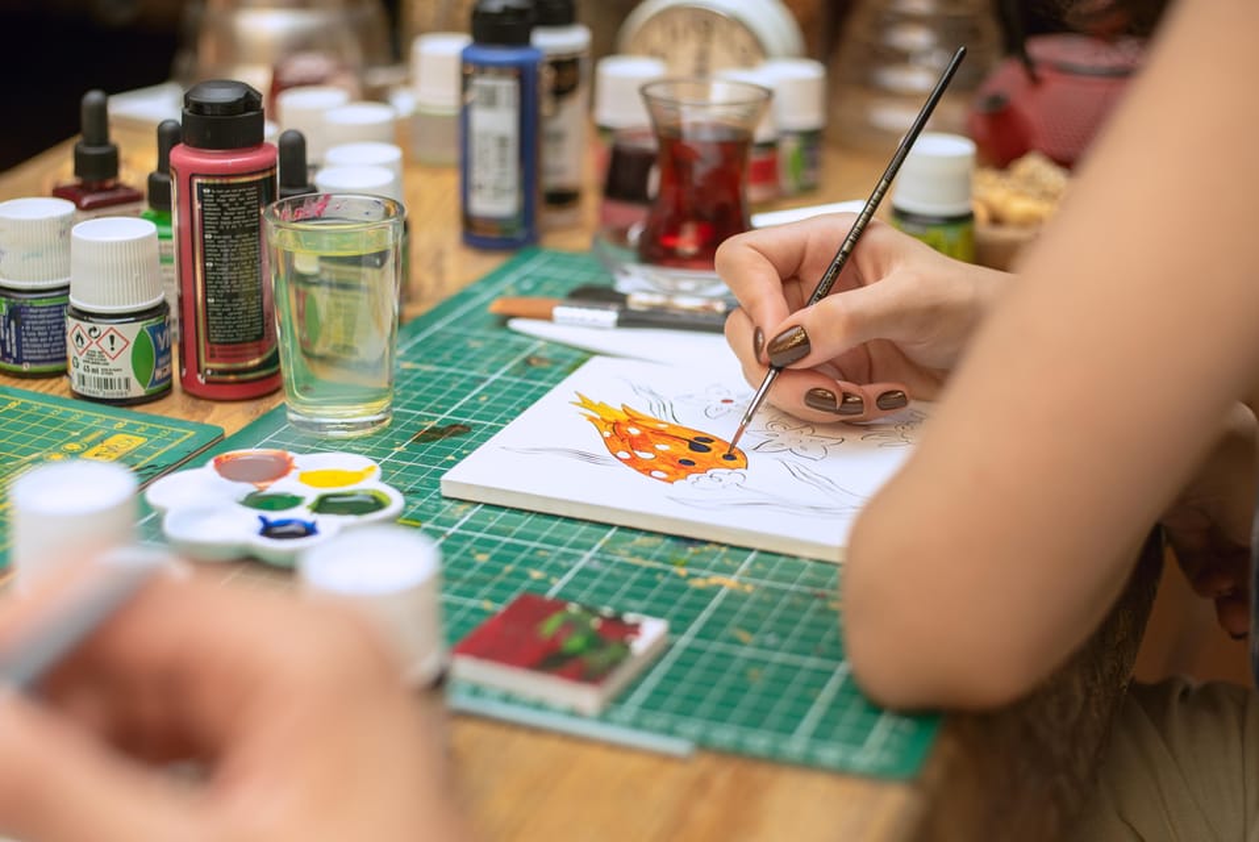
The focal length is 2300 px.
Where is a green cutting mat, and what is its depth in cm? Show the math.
Position in the image: (705, 591)
Opposite edges: (400, 375), (911, 775)
Apparent span = √((911 - 400)² + (775 - 375)²) = 649 px
Actual span ≈ 25.8 cm
Distance from the camera = focal length · actual span / apparent span = 2300 · 25.8 / 649 = 91.4 cm
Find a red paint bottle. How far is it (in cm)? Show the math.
Position in the image: (224, 245)
Opposite edges: (221, 79), (229, 397)
Apparent span = √((229 - 221)² + (397 - 79)²) = 318 px
Actual span ≈ 14.6 cm
Distance from the camera = focal length · actual span / apparent span = 2300 · 14.6 / 318 = 105.6 cm
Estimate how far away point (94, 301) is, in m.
1.040
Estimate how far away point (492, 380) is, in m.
1.115
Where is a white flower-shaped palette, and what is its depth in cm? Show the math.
Position in the image: (269, 504)
Opposite edges: (155, 509), (397, 491)
Apparent span = √((397 - 155)² + (509 - 491)²) = 243 px
Actual span ≈ 10.0 cm
Distance from the camera = focal length · actual span / apparent span = 2300 · 10.0 / 243 = 94.7 cm
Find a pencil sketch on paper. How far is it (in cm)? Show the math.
Position in the image: (683, 461)
Opposite edges: (458, 465), (888, 476)
Apparent span = √((888 - 458)² + (476 - 465)²) = 430 px
Actual span ≈ 18.8 cm
Distance from the camera = focal length · actual span / apparent span = 2300 · 18.8 / 430 = 100.6 cm
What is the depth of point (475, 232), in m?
1.339
